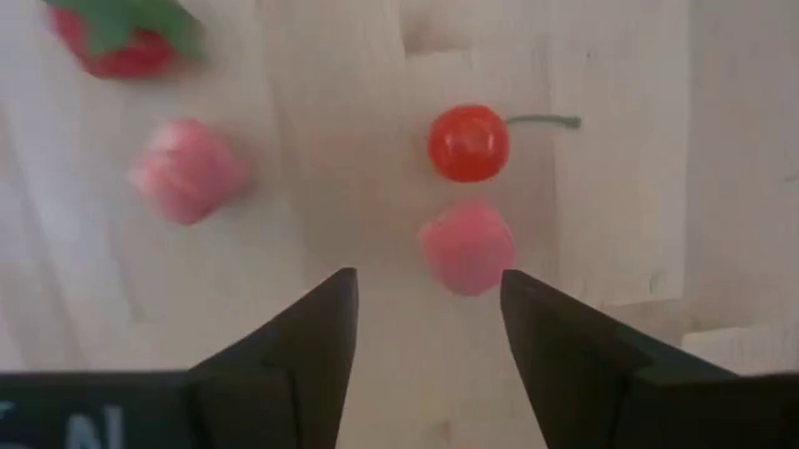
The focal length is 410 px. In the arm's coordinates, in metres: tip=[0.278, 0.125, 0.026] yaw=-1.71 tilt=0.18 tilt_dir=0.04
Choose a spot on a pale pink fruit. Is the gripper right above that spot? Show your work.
Pale pink fruit: at (467, 238)
Going straight down, the gripper lands at: (432, 259)
Error right in the image ≈ 0.012 m
Error up in the image ≈ 0.008 m
Image right, in the arm's axes = (cos(yaw), sin(yaw)) = (cos(-1.71), sin(-1.71)) = (-0.139, -0.990)
Image up, in the arm's axes = (-sin(yaw), cos(yaw)) = (0.990, -0.139)
Move = error right · image right + error up · image up = 0.012 · (-0.139, -0.990) + 0.008 · (0.990, -0.139) = (0.006, -0.013) m
New position = tip + move = (0.278, 0.125) + (0.006, -0.013) = (0.284, 0.112) m
Length of the move = √(0.006² + (-0.013)²) = 0.014 m
Lined up (within 0.02 m)? 0.014 < 0.02, so yes
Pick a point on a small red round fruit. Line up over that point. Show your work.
Small red round fruit: at (467, 141)
Going straight down, the gripper lands at: (432, 259)
Error right in the image ≈ 0.010 m
Error up in the image ≈ 0.040 m
Image right, in the arm's axes = (cos(yaw), sin(yaw)) = (cos(-1.71), sin(-1.71)) = (-0.139, -0.990)
Image up, in the arm's axes = (-sin(yaw), cos(yaw)) = (0.990, -0.139)
Move = error right · image right + error up · image up = 0.010 · (-0.139, -0.990) + 0.040 · (0.990, -0.139) = (0.038, -0.015) m
New position = tip + move = (0.278, 0.125) + (0.038, -0.015) = (0.316, 0.110) m
Length of the move = √(0.038² + (-0.015)²) = 0.041 m
Lined up before moving (within 0.02 m)? 0.041 ≥ 0.02, so no
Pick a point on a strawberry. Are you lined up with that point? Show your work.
Strawberry: at (126, 36)
Going straight down, the gripper lands at: (432, 259)
Error right in the image ≈ -0.084 m
Error up in the image ≈ 0.067 m
Image right, in the arm's axes = (cos(yaw), sin(yaw)) = (cos(-1.71), sin(-1.71)) = (-0.139, -0.990)
Image up, in the arm's axes = (-sin(yaw), cos(yaw)) = (0.990, -0.139)
Move = error right · image right + error up · image up = -0.084 · (-0.139, -0.990) + 0.067 · (0.990, -0.139) = (0.078, 0.074) m
New position = tip + move = (0.278, 0.125) + (0.078, 0.074) = (0.356, 0.199) m
Length of the move = √(0.078² + 0.074²) = 0.108 m
Lined up (within 0.02 m)? 0.108 ≥ 0.02, so no
